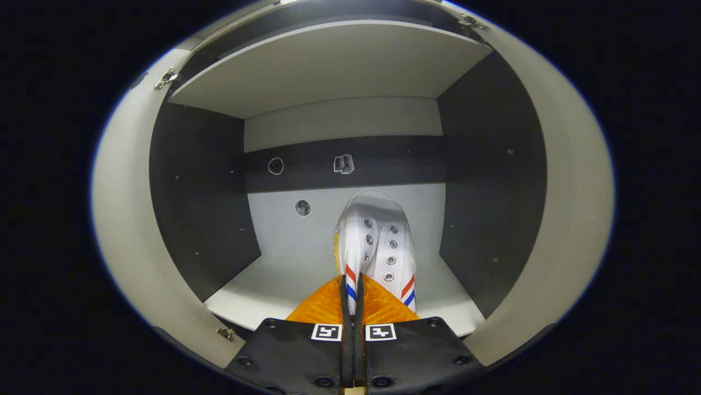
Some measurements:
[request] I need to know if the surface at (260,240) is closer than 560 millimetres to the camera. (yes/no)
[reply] yes
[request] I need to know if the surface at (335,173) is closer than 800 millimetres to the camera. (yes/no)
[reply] yes
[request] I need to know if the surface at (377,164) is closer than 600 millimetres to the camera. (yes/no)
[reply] yes
